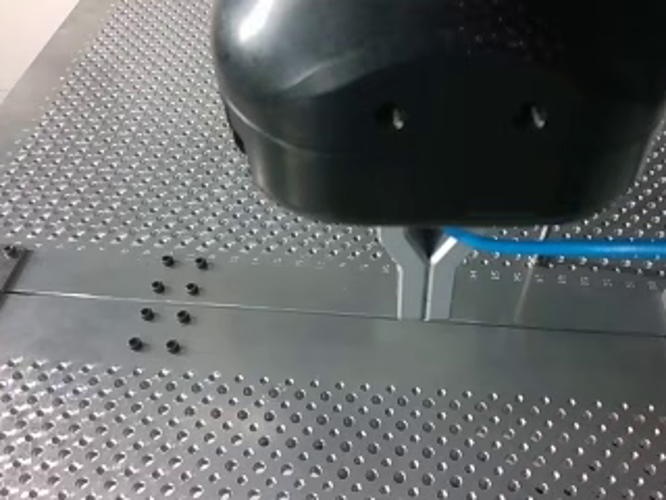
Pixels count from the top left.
depth from camera for the point at (55,459)
Measure in m.
Answer:
About 0.462 m.
What's the z-distance of the point at (263,351) from the camera, in m?
Answer:
0.518 m.
Depth to the point at (109,28), please. Measure in m.
Answer:
I'd estimate 0.864 m.
Estimate depth: the point at (198,451). Measure in m.
Answer:
Its depth is about 0.461 m.
What is the distance between the camera and the point at (334,455), in m?
Answer:
It's roughly 0.455 m from the lens.
